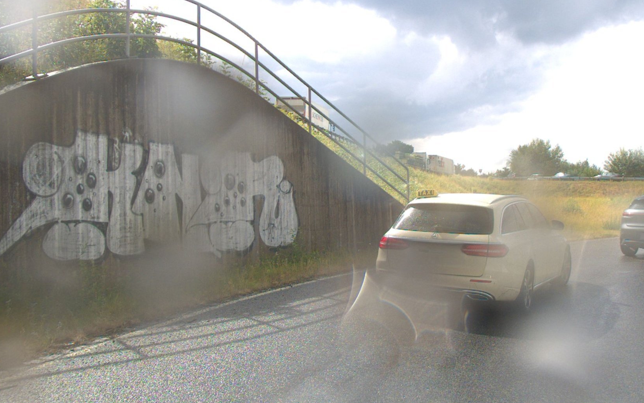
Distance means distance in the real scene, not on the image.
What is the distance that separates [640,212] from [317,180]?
7.57 meters

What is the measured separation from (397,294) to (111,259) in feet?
15.7

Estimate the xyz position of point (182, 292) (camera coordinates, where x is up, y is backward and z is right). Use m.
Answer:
(-1.17, -8.65, -1.89)

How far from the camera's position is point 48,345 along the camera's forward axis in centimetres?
601

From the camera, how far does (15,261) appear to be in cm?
829

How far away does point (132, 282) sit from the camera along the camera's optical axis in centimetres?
970

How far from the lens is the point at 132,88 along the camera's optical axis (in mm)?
10346

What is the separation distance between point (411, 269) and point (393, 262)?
0.26 meters

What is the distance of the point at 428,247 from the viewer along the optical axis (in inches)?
297

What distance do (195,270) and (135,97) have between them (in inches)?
123

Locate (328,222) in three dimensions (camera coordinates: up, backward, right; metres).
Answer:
(-0.48, -15.12, 0.16)

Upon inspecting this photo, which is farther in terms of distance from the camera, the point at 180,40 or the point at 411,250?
the point at 180,40

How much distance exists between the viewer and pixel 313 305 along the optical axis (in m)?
8.44

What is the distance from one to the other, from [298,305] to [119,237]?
3.46m

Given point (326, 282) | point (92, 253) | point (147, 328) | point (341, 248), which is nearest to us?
point (147, 328)

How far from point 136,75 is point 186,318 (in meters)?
4.70

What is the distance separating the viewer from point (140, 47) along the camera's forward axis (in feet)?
37.2

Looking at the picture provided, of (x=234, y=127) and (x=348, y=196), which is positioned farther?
(x=348, y=196)

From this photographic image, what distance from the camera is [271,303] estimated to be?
27.6ft

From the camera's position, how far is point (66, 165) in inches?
361

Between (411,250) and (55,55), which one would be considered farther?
(55,55)

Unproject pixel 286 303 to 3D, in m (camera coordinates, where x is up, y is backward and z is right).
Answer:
(-1.30, -8.50, -0.47)

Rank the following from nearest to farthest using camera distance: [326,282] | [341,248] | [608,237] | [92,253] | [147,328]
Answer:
[147,328], [92,253], [326,282], [341,248], [608,237]
